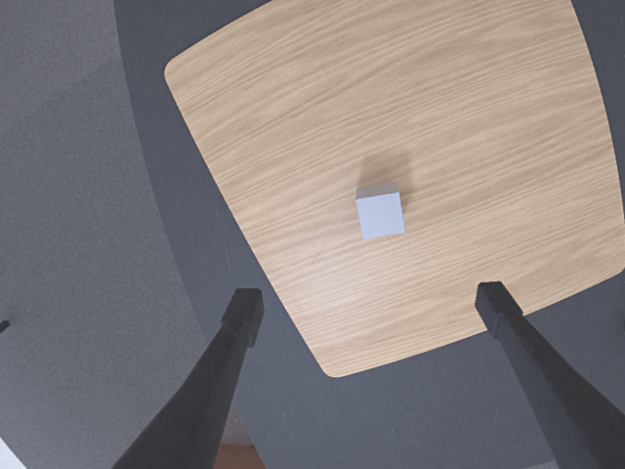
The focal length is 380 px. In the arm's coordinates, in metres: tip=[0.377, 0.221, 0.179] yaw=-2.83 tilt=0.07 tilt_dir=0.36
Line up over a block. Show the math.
Block: pixel (380, 210)
Where the gripper would land: (370, 169)
Gap right in the picture ≈ 0.009 m
Gap up in the picture ≈ -0.029 m
Picture right, in the arm's axes = (cos(yaw), sin(yaw)) = (cos(-2.83), sin(-2.83)) = (-0.952, -0.307)
Picture up, in the arm's axes = (-sin(yaw), cos(yaw)) = (0.307, -0.952)
Move = gap right × picture right + gap up × picture up = 0.009 × (-0.952, -0.307) + (-0.029) × (0.307, -0.952) = (-0.017, 0.025) m
New position = tip + move = (0.377, 0.221) + (-0.017, 0.025) = (0.360, 0.246) m
Length of the move = √((-0.017)² + 0.025²) = 0.030 m
Already lined up (within 0.02 m)? 0.030 ≥ 0.02, so no
